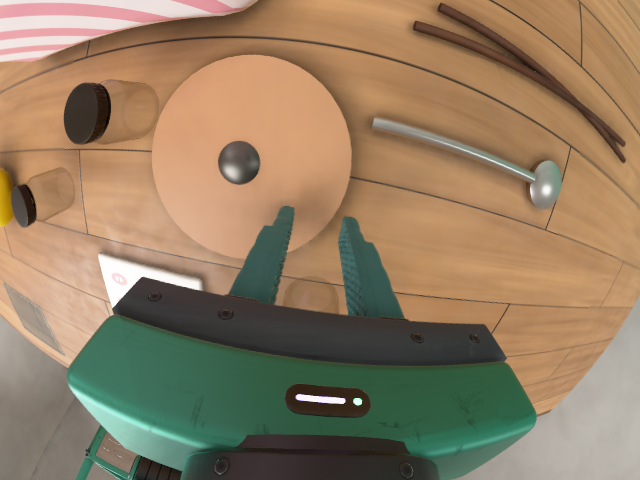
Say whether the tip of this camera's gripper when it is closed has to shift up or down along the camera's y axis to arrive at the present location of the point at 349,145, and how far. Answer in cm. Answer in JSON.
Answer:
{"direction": "up", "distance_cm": 6.2}

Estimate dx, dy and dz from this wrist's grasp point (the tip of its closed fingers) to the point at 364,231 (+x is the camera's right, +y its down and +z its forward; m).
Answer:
(0.044, 0.004, 0.032)

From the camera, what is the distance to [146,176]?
0.712 feet

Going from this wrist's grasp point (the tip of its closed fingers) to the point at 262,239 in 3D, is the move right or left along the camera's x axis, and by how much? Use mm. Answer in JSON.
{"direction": "left", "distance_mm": 29}

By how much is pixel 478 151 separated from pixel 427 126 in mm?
52

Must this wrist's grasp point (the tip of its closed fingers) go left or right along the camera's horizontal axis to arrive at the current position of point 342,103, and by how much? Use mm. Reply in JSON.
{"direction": "right", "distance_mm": 21}

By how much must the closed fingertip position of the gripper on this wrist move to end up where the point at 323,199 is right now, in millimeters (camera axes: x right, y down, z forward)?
(5, -21, 4)

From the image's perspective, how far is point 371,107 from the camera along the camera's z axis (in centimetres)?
19.4

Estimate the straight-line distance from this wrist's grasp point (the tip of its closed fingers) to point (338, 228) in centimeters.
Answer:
3.7

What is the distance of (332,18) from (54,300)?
612 millimetres

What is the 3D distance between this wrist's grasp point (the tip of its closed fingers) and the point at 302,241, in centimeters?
2.8

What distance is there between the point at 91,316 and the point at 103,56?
15.29 inches

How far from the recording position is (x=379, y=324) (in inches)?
3.06

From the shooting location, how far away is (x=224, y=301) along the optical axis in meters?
0.074

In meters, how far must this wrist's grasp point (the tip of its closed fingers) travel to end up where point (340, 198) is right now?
0.030

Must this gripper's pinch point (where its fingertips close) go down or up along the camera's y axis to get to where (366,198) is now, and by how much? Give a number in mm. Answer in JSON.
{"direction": "up", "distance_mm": 25}

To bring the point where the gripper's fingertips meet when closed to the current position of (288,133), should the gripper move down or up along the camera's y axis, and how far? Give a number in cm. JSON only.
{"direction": "up", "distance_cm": 7.0}

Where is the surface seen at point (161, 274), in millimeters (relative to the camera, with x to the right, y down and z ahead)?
(-178, 39, 255)

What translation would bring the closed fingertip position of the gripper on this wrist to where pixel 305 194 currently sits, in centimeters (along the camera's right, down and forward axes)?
(-0.9, -2.5, 0.1)

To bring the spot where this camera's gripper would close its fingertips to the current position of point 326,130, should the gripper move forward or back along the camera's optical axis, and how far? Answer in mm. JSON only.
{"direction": "back", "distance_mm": 19}
